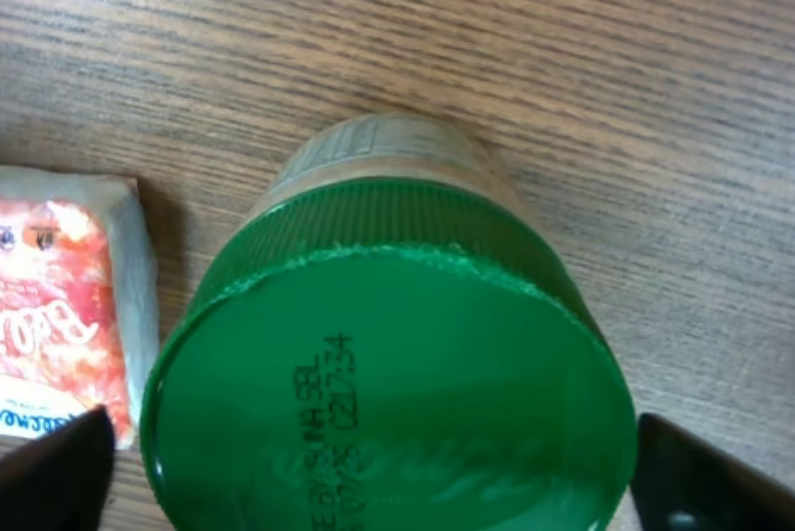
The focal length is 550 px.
<question>After turning this image 90 degrees to the left, is the packet at x=24, y=241 in the bottom or top half?</question>
<answer>bottom</answer>
<question>Counting sideways only, which of the green lid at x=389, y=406 or the packet at x=24, y=241 sits farther from the right side of the frame?</question>
<answer>the packet</answer>
<question>Would a stick that only spans the distance from the camera to the green lid be long enough to touch the packet at x=24, y=241 from the camera?</question>
<answer>no</answer>
<question>Would the green lid lead if the green lid and the packet at x=24, y=241 got reeled in toward the camera together?</question>
<answer>yes</answer>
